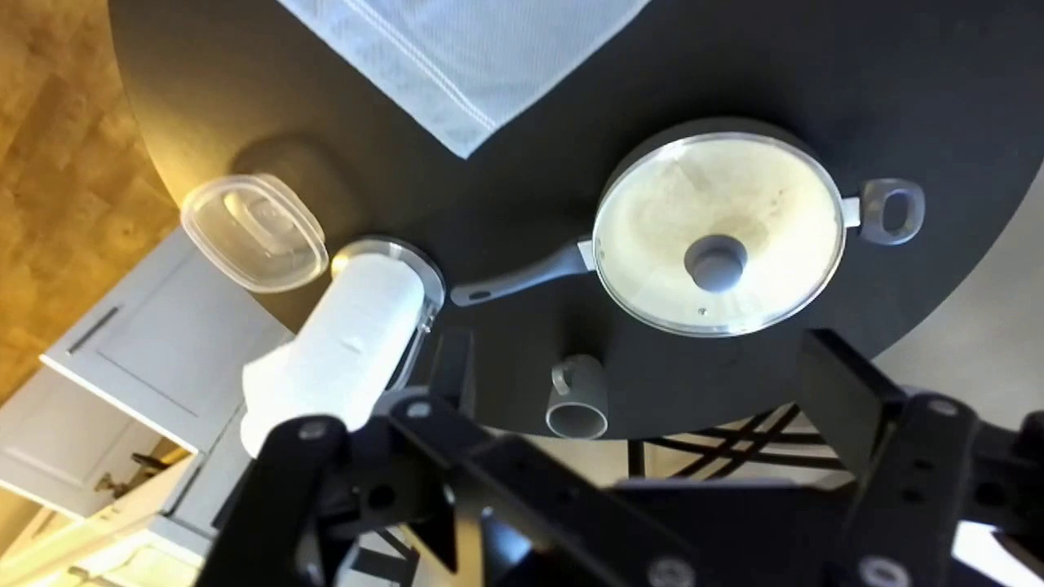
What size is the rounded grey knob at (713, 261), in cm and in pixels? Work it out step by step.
Physical span ≈ 5.9 cm
Opposite edges: (686, 253), (742, 271)
Span in the image = √((742 − 686)² + (271 − 253)²) = 59 px
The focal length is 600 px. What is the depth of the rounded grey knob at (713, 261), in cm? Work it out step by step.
Depth = focal length × physical span / span in the image = 600 × 5.9 / 59 = 60.0 cm
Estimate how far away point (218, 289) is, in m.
1.833
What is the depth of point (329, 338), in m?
0.692
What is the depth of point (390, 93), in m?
0.676
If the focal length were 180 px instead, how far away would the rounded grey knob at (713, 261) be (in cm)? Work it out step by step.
Depth = focal length × physical span / span in the image = 180 × 5.9 / 59 = 18.0 cm
